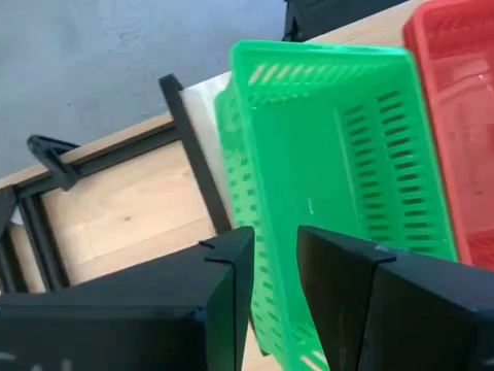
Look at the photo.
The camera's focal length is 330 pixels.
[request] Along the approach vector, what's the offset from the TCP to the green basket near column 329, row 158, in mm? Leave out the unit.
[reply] 131
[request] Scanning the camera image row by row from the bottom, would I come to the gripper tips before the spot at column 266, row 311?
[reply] no
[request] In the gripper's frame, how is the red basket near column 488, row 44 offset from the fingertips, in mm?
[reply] right: 168, up: 72, forward: 165
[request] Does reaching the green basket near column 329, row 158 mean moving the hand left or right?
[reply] right
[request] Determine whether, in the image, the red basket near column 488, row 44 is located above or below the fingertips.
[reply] above
